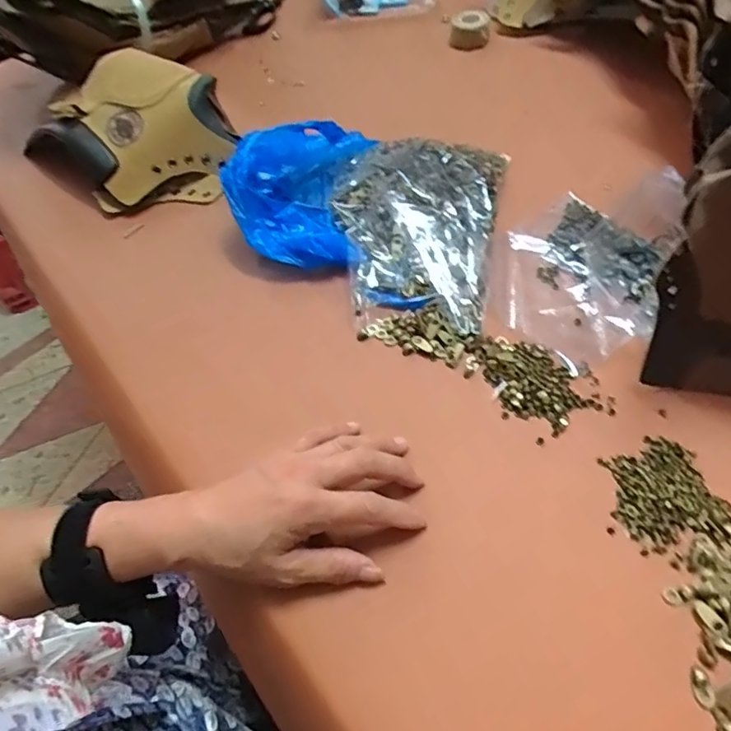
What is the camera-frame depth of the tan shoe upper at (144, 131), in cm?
55.5
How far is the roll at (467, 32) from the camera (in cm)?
68.0
